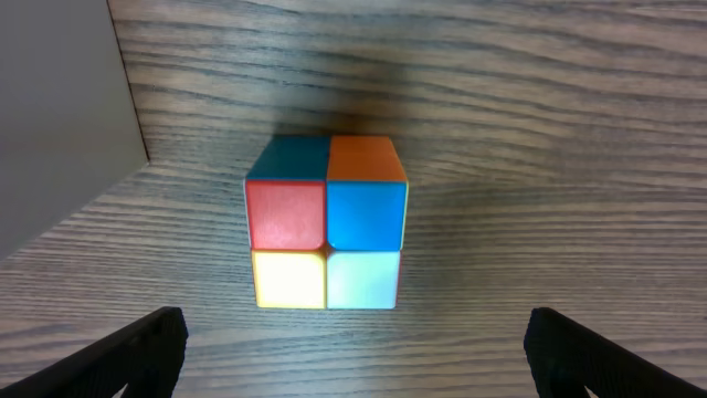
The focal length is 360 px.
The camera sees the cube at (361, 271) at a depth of 12.0 centimetres.
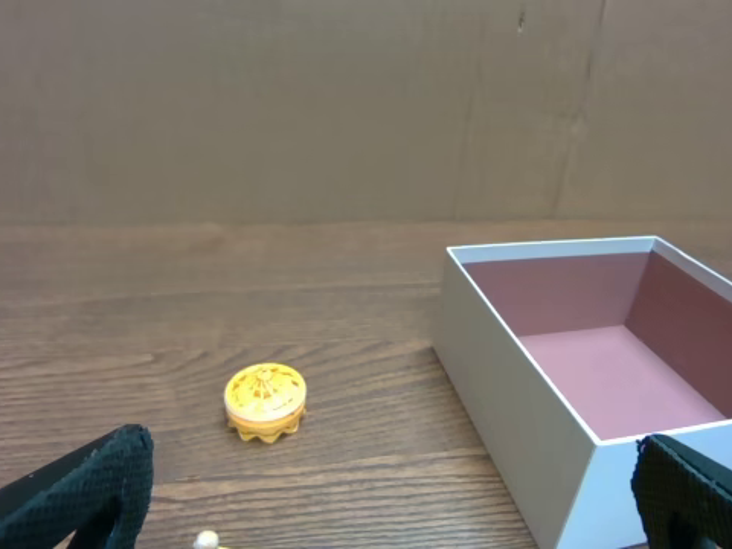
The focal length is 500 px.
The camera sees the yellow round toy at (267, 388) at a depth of 31.9 centimetres.
